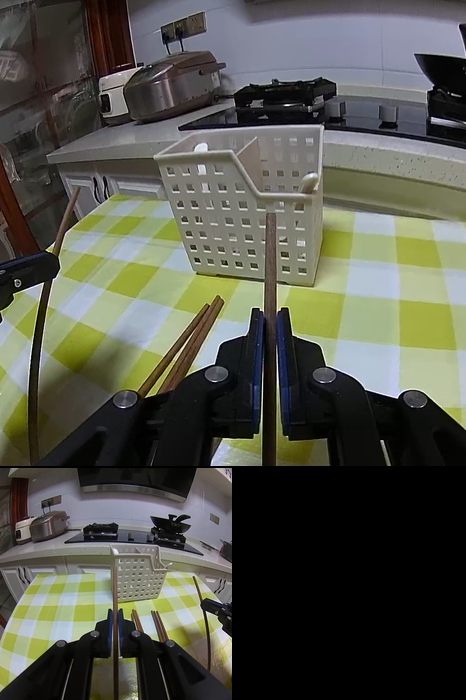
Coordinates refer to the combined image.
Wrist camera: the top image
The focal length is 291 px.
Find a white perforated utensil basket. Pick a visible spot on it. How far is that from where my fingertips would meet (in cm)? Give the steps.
Where the fingertips would meet: at (271, 327), depth ≈ 12.9 cm
White perforated utensil basket: at (243, 219), depth ≈ 26.8 cm
Ahead = object depth − fingertip depth = 26.8 − 12.9 = 13.9 cm
Right of the fingertips ≈ -2.5 cm
Down from the fingertips ≈ -6.3 cm
Total distance = √(ahead² + right² + down²) = √(13.9² + (-2.5)² + (-6.3)²) = 15.5 cm
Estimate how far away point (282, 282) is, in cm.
30.9
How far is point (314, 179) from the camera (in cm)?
22.1
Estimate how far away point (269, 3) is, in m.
0.756
